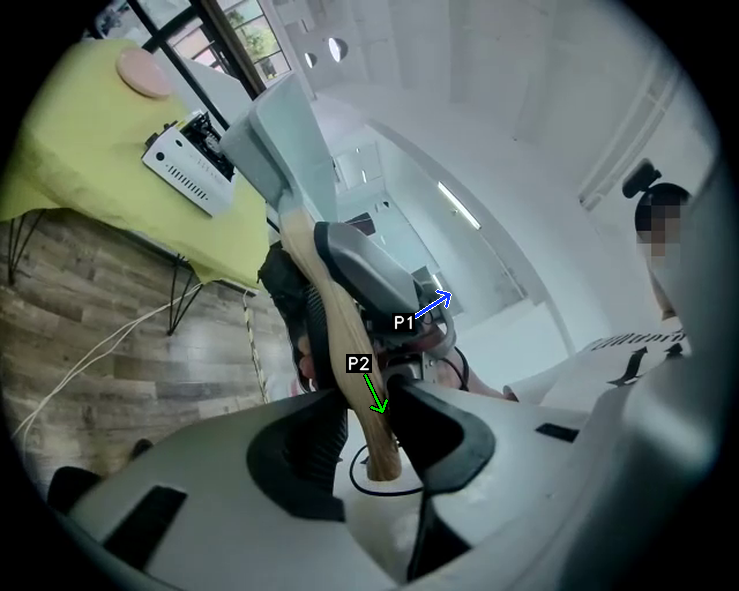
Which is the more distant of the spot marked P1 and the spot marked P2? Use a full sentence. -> For the spot marked P1 versus the spot marked P2, the deeper object is the spot marked P1.
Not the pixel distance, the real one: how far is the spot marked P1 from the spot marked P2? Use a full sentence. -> The 3D distance between the spot marked P1 and the spot marked P2 comes to 3.51 metres.
